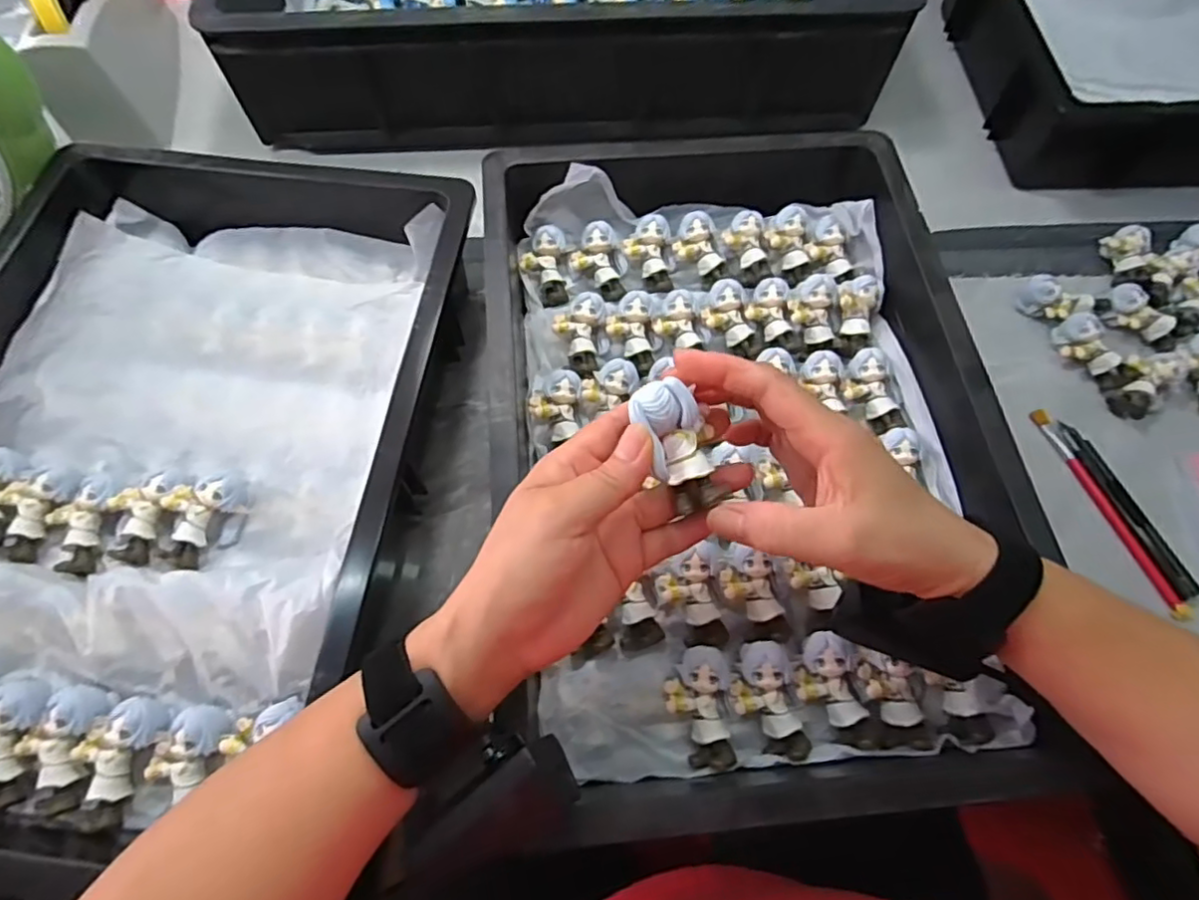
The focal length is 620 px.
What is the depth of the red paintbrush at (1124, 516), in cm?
45.3
